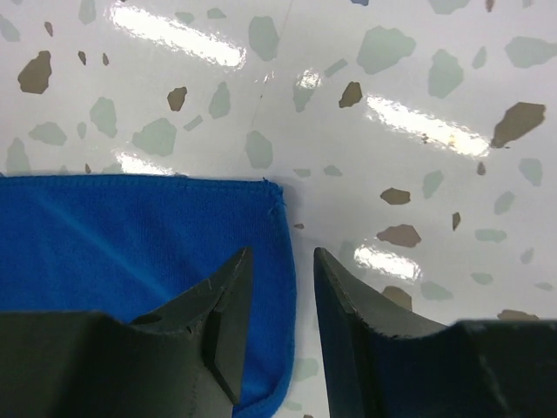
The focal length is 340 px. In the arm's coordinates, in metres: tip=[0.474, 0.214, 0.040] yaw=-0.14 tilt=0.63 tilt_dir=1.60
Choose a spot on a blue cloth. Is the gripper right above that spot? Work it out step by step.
Blue cloth: at (115, 244)
Spot straight below the gripper: (289, 235)
Offset right in the image ≈ -0.096 m
Offset up in the image ≈ -0.008 m
Image right, in the arm's axes = (cos(yaw), sin(yaw)) = (cos(-0.14), sin(-0.14)) = (0.990, -0.140)
Image up, in the arm's axes = (-sin(yaw), cos(yaw)) = (0.140, 0.990)
Move = offset right × image right + offset up × image up = -0.096 × (0.990, -0.140) + (-0.008) × (0.140, 0.990) = (-0.096, 0.006) m
New position = tip + move = (0.474, 0.214) + (-0.096, 0.006) = (0.378, 0.220) m
Length of the move = √((-0.096)² + 0.006²) = 0.096 m
Lined up (within 0.02 m)? 0.096 ≥ 0.02, so no
